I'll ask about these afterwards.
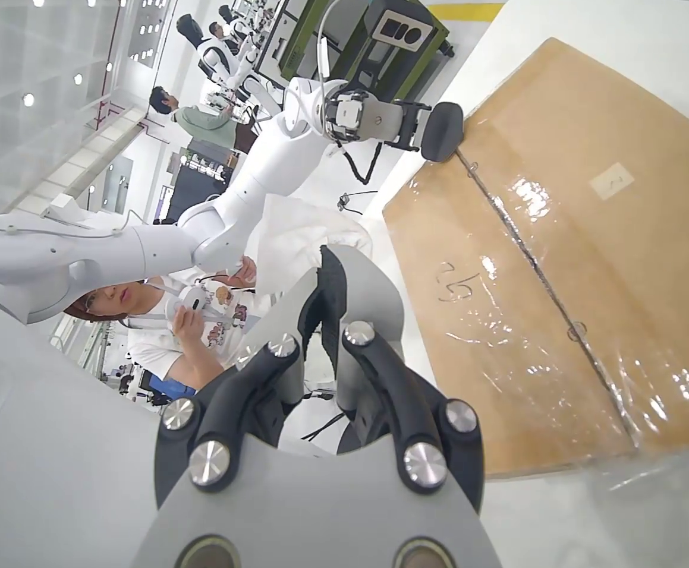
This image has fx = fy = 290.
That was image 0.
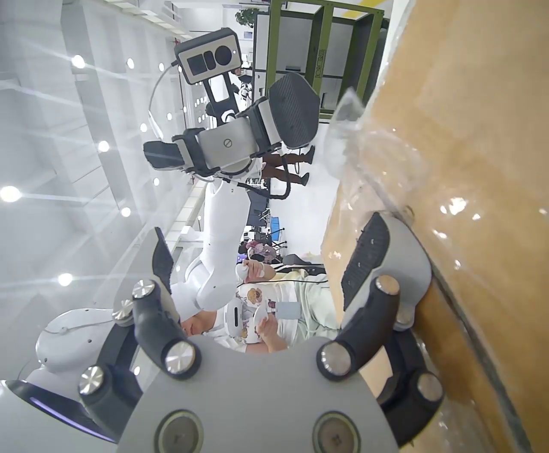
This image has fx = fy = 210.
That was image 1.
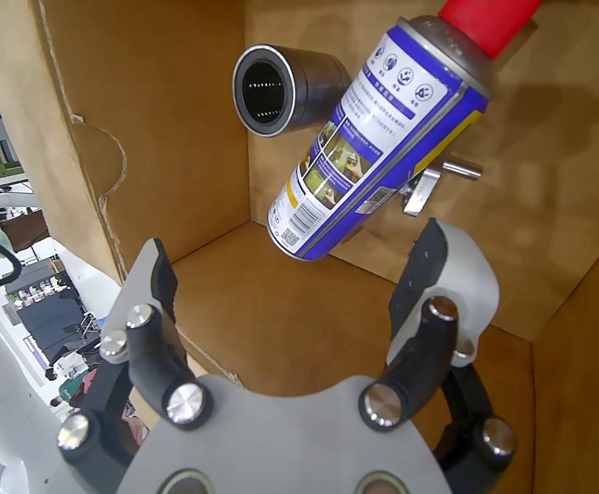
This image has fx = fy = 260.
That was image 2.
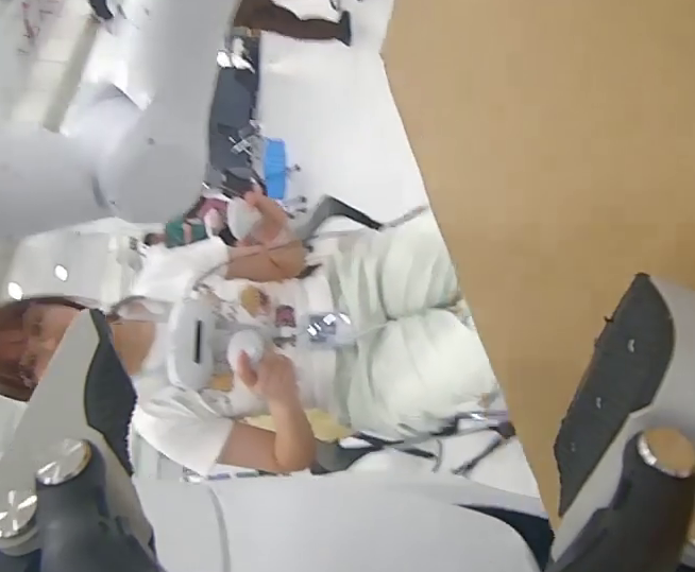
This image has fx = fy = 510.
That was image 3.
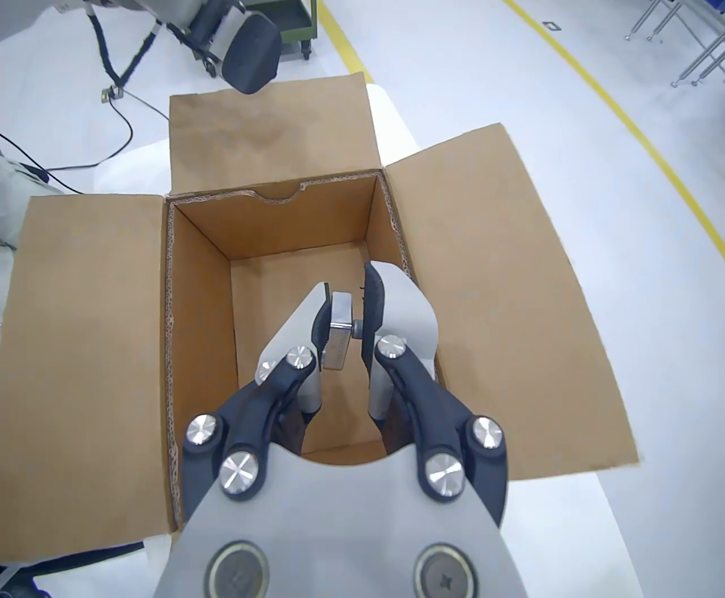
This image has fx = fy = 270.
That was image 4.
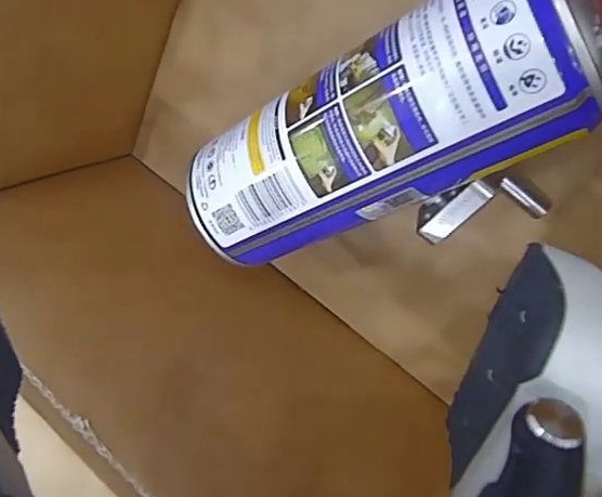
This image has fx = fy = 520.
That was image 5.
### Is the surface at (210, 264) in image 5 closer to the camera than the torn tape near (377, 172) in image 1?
Nope

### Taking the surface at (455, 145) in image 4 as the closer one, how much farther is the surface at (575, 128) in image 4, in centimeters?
Around 124.3 centimetres

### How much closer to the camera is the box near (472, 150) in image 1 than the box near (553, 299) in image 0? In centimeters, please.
14.1 centimetres

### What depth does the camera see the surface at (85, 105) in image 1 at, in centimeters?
Around 365.0 centimetres

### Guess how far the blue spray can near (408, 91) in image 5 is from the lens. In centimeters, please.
Around 17.2 centimetres

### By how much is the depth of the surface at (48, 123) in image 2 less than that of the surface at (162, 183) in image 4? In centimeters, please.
31.3 centimetres

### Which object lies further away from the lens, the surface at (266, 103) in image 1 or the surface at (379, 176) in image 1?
The surface at (266, 103) in image 1

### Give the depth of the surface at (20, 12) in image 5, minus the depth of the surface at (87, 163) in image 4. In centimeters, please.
-99.0 centimetres

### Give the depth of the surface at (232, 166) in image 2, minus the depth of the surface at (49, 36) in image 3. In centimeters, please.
-557.1 centimetres

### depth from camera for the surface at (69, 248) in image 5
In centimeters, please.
Around 23.6 centimetres

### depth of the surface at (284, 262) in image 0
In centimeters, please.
Around 16.8 centimetres

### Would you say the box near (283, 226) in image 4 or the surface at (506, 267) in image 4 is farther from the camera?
The box near (283, 226) in image 4

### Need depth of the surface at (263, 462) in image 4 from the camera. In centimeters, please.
Around 6.0 centimetres

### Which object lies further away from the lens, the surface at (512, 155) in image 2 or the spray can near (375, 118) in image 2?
The surface at (512, 155) in image 2

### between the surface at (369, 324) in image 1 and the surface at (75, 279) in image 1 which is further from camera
The surface at (75, 279) in image 1

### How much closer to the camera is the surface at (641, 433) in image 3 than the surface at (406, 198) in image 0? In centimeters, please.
28.8 centimetres

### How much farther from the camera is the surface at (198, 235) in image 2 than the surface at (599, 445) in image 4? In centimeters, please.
8.6 centimetres

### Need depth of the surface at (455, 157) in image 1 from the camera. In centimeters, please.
Around 6.0 centimetres

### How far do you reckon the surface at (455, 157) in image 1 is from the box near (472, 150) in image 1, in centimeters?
Around 0.6 centimetres

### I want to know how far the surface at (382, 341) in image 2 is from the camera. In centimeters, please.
Around 18.9 centimetres

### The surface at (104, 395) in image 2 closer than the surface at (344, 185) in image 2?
Yep

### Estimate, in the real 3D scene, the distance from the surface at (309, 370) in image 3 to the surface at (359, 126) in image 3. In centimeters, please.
Around 210.4 centimetres

